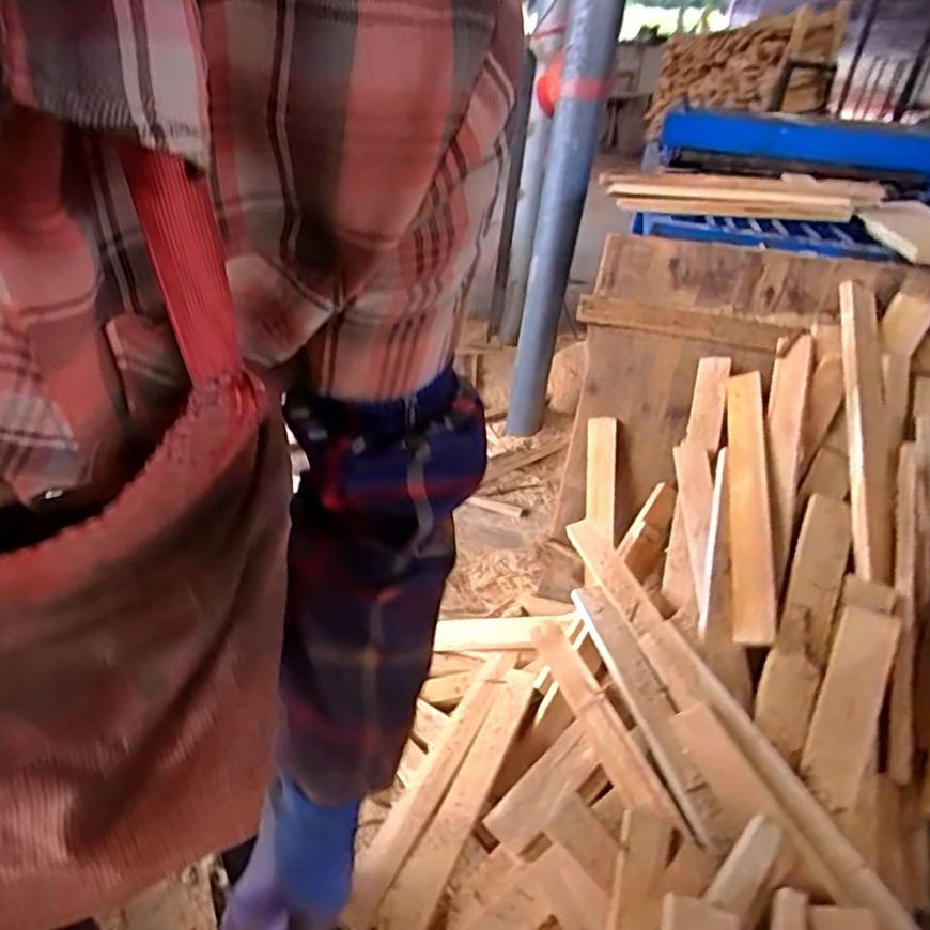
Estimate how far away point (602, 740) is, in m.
0.931
